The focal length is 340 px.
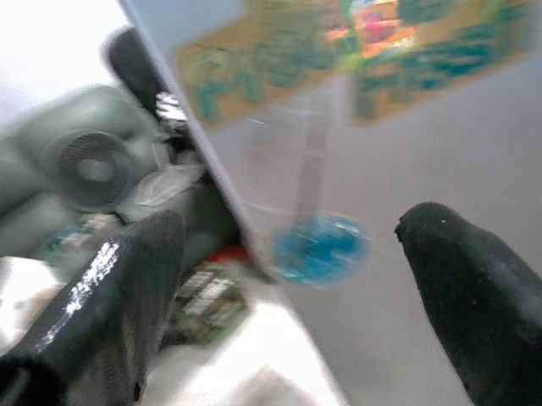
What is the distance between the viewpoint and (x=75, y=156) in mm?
794

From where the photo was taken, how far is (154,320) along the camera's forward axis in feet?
0.263

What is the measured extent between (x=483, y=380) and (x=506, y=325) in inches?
0.61

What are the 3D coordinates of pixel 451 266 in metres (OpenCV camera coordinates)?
(0.041, 0.015, 0.075)

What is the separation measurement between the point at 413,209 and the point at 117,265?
0.079 metres

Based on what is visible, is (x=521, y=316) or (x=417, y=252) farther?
(x=417, y=252)

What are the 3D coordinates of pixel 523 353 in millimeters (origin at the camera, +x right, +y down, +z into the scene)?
(44, 26, 58)

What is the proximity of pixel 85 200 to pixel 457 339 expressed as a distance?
88.4cm

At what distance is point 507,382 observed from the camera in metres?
0.063

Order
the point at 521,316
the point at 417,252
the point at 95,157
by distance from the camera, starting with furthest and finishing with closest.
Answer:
1. the point at 95,157
2. the point at 417,252
3. the point at 521,316

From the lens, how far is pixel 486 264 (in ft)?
0.218

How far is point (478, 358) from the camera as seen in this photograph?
0.068 m

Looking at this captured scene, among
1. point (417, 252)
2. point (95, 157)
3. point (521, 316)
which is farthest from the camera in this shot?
point (95, 157)

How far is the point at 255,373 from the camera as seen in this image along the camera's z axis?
1.008m

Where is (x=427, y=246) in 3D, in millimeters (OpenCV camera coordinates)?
(40, 12, 85)

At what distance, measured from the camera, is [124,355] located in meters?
0.066

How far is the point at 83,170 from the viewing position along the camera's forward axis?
2.634 ft

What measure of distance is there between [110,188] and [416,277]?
0.848 metres

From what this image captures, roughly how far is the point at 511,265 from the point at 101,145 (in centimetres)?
88.3

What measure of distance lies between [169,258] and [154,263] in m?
0.011

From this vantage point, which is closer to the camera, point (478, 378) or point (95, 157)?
point (478, 378)

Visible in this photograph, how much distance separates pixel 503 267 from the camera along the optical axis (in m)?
0.064
